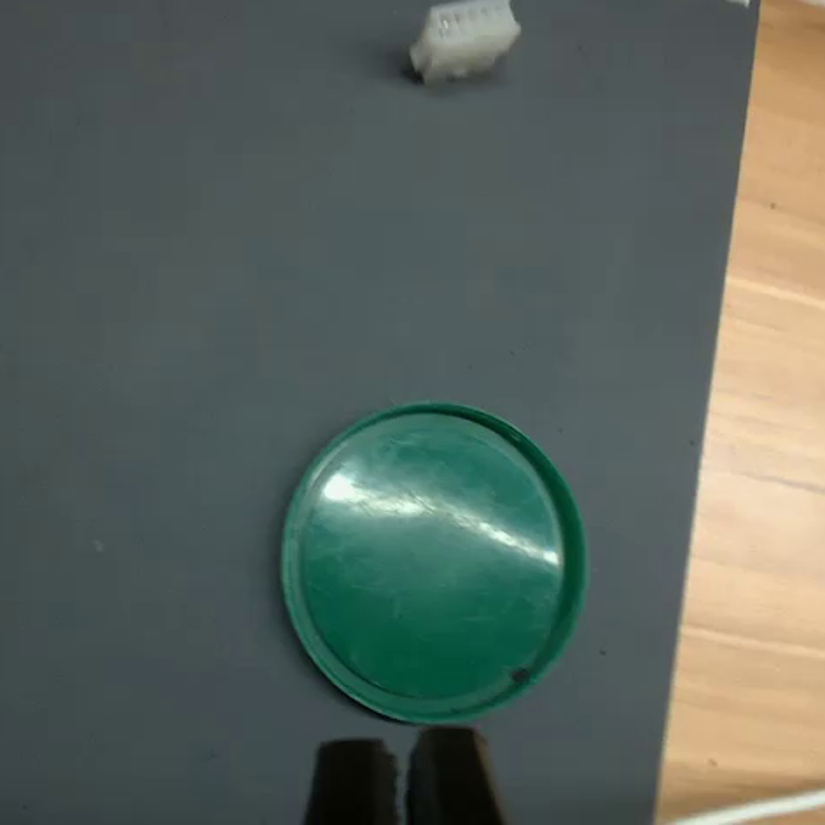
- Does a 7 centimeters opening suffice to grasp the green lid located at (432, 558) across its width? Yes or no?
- no
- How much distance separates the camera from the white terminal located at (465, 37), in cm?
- Close to 30.4 centimeters.
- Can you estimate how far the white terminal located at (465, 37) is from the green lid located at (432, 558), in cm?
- Best guess: 14.8 centimeters.
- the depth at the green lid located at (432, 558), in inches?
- Depth: 11.7 inches.
